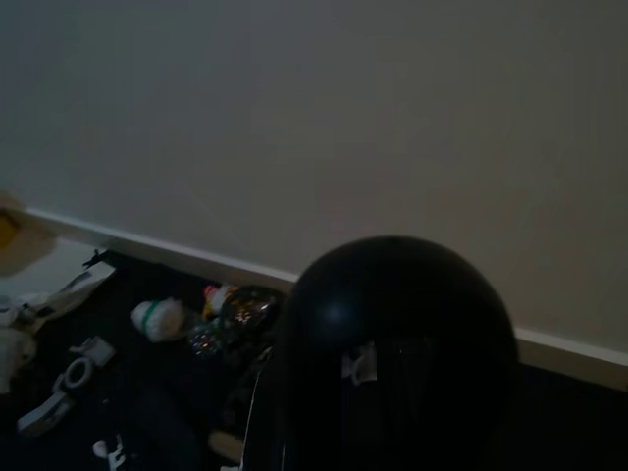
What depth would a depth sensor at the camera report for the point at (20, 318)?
The range from the camera to the point at (20, 318) is 753 mm.
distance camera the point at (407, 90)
In camera coordinates, the point at (407, 90) has a depth of 364 mm.
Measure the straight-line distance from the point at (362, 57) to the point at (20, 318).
The point at (20, 318) lies at a distance from the point at (362, 57) of about 785 mm.
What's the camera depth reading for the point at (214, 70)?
The point at (214, 70) lies at roughly 426 mm from the camera.
